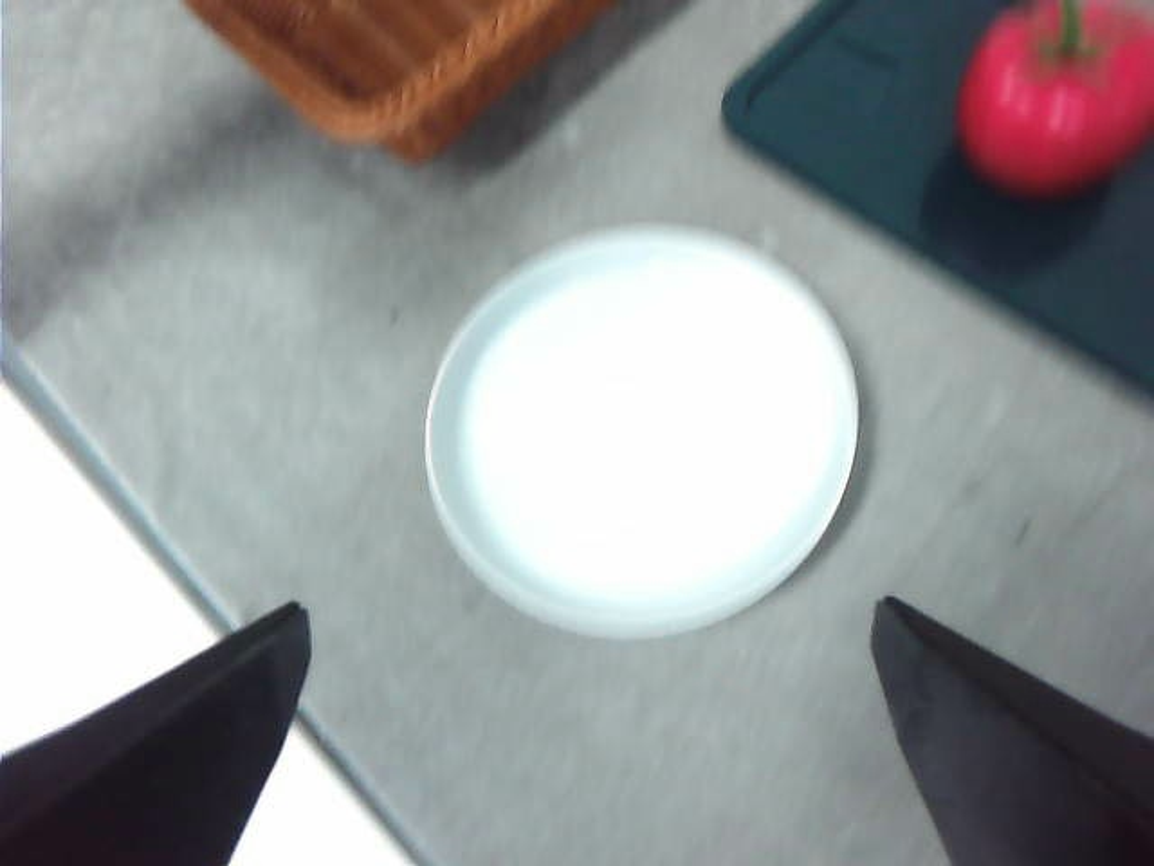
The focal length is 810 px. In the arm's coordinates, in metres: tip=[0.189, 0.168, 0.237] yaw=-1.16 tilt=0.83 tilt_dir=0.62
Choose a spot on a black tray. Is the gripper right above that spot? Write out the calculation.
Black tray: pixel (848, 100)
Where the gripper would land: (709, 737)
Offset right in the picture: about 0.084 m
Offset up in the picture: about 0.295 m
Picture right, in the arm's axes = (cos(yaw), sin(yaw)) = (cos(-1.16), sin(-1.16)) = (0.399, -0.917)
Picture up, in the arm's axes = (-sin(yaw), cos(yaw)) = (0.917, 0.399)
Move = offset right * picture right + offset up * picture up = 0.084 * (0.399, -0.917) + 0.295 * (0.917, 0.399) = (0.304, 0.041) m
Target = tip + move = (0.189, 0.168) + (0.304, 0.041) = (0.493, 0.209) m
Length of the move = sqrt(0.304^2 + 0.041^2) = 0.307 m
Lined up (within 0.02 m)? 0.307 >= 0.02, so no
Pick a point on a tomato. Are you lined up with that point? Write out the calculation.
Tomato: pixel (1055, 100)
Where the gripper would land: (709, 737)
Offset right in the picture: about 0.151 m
Offset up in the picture: about 0.228 m
Picture right, in the arm's axes = (cos(yaw), sin(yaw)) = (cos(-1.16), sin(-1.16)) = (0.399, -0.917)
Picture up, in the arm's axes = (-sin(yaw), cos(yaw)) = (0.917, 0.399)
Move = offset right * picture right + offset up * picture up = 0.151 * (0.399, -0.917) + 0.228 * (0.917, 0.399) = (0.269, -0.047) m
Target = tip + move = (0.189, 0.168) + (0.269, -0.047) = (0.458, 0.121) m
Length of the move = sqrt(0.269^2 + (-0.047)^2) = 0.273 m
Lined up (within 0.02 m)? 0.273 >= 0.02, so no
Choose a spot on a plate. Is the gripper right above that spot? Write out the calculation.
Plate: pixel (642, 423)
Where the gripper would land: (709, 737)
Offset right in the picture: about -0.023 m
Offset up in the picture: about 0.131 m
Picture right, in the arm's axes = (cos(yaw), sin(yaw)) = (cos(-1.16), sin(-1.16)) = (0.399, -0.917)
Picture up, in the arm's axes = (-sin(yaw), cos(yaw)) = (0.917, 0.399)
Move = offset right * picture right + offset up * picture up = -0.023 * (0.399, -0.917) + 0.131 * (0.917, 0.399) = (0.111, 0.073) m
Target = tip + move = (0.189, 0.168) + (0.111, 0.073) = (0.300, 0.241) m
Length of the move = sqrt(0.111^2 + 0.073^2) = 0.133 m
Lined up (within 0.02 m)? 0.133 >= 0.02, so no
